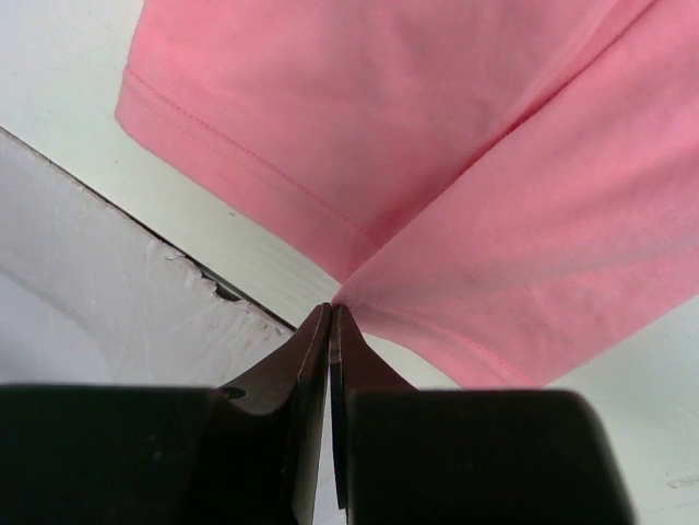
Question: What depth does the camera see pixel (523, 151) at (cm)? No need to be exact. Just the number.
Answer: 14

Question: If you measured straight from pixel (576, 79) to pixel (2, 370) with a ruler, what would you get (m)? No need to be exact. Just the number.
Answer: 0.44

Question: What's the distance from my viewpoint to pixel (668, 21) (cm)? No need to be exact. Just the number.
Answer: 11

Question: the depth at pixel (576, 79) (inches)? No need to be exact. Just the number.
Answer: 5

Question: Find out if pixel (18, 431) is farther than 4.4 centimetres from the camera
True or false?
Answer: False

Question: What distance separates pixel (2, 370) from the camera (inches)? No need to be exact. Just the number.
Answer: 14

